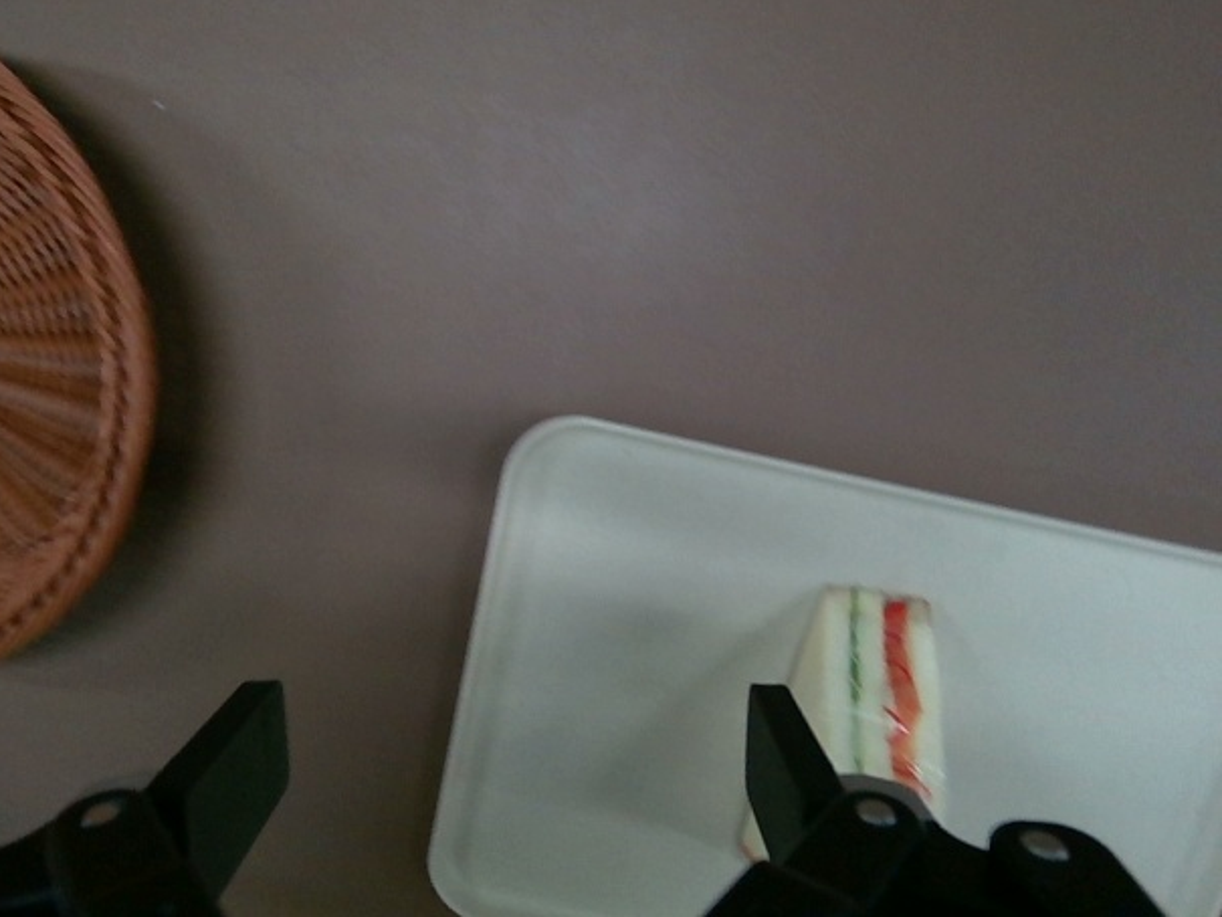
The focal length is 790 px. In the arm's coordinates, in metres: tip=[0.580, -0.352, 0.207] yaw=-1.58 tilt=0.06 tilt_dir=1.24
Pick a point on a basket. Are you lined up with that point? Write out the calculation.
Basket: pixel (13, 475)
Going straight down, the gripper lands at: (577, 491)
Gap right in the picture ≈ -0.258 m
Gap up in the picture ≈ 0.011 m
Picture right, in the arm's axes = (cos(yaw), sin(yaw)) = (cos(-1.58), sin(-1.58)) = (-0.009, -1.000)
Picture up, in the arm's axes = (-sin(yaw), cos(yaw)) = (1.000, -0.009)
Move = gap right · picture right + gap up · picture up = -0.258 · (-0.009, -1.000) + 0.011 · (1.000, -0.009) = (0.013, 0.258) m
Target = tip + move = (0.580, -0.352) + (0.013, 0.258) = (0.593, -0.094) m
Distance to move = √(0.013² + 0.258²) = 0.258 m
Lined up (within 0.02 m)? 0.258 ≥ 0.02, so no
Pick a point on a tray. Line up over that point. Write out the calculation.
Tray: pixel (639, 592)
Going straight down, the gripper lands at: (577, 491)
Gap right in the picture ≈ 0.028 m
Gap up in the picture ≈ -0.049 m
Picture right, in the arm's axes = (cos(yaw), sin(yaw)) = (cos(-1.58), sin(-1.58)) = (-0.009, -1.000)
Picture up, in the arm's axes = (-sin(yaw), cos(yaw)) = (1.000, -0.009)
Move = gap right · picture right + gap up · picture up = 0.028 · (-0.009, -1.000) + (-0.049) · (1.000, -0.009) = (-0.049, -0.028) m
Target = tip + move = (0.580, -0.352) + (-0.049, -0.028) = (0.531, -0.380) m
Distance to move = √((-0.049)² + (-0.028)²) = 0.056 m
Lined up before the move (within 0.02 m)? 0.056 ≥ 0.02, so no
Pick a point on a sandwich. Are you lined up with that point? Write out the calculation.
Sandwich: pixel (873, 679)
Going straight down, the gripper lands at: (577, 491)
Gap right in the picture ≈ 0.131 m
Gap up in the picture ≈ -0.079 m
Picture right, in the arm's axes = (cos(yaw), sin(yaw)) = (cos(-1.58), sin(-1.58)) = (-0.009, -1.000)
Picture up, in the arm's axes = (-sin(yaw), cos(yaw)) = (1.000, -0.009)
Move = gap right · picture right + gap up · picture up = 0.131 · (-0.009, -1.000) + (-0.079) · (1.000, -0.009) = (-0.080, -0.130) m
Target = tip + move = (0.580, -0.352) + (-0.080, -0.130) = (0.500, -0.482) m
Distance to move = √((-0.080)² + (-0.130)²) = 0.153 m
Lined up (within 0.02 m)? 0.153 ≥ 0.02, so no
